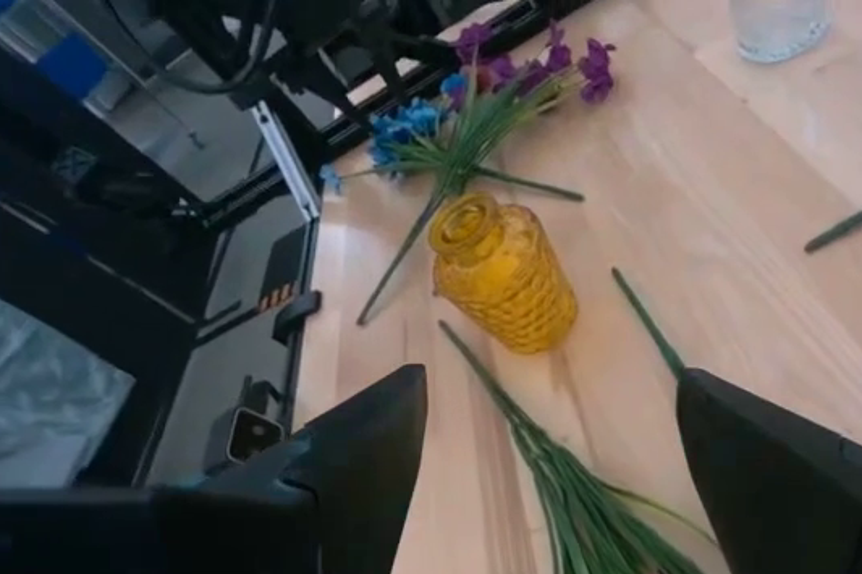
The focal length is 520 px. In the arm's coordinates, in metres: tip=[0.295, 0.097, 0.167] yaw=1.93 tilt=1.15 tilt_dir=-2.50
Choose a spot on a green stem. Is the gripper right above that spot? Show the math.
Green stem: pixel (670, 354)
Going straight down, the gripper lands at: (745, 565)
Gap right in the image ≈ -0.010 m
Gap up in the image ≈ 0.108 m
Image right, in the arm's axes = (cos(yaw), sin(yaw)) = (cos(1.93), sin(1.93)) = (-0.352, 0.936)
Image up, in the arm's axes = (-sin(yaw), cos(yaw)) = (-0.936, -0.352)
Move = gap right · image right + gap up · image up = -0.010 · (-0.352, 0.936) + 0.108 · (-0.936, -0.352) = (-0.098, -0.047) m
Goal = tip + move = (0.295, 0.097) + (-0.098, -0.047) = (0.197, 0.050) m
Length of the move = √((-0.098)² + (-0.047)²) = 0.109 m
Lined up (within 0.02 m)? 0.109 ≥ 0.02, so no
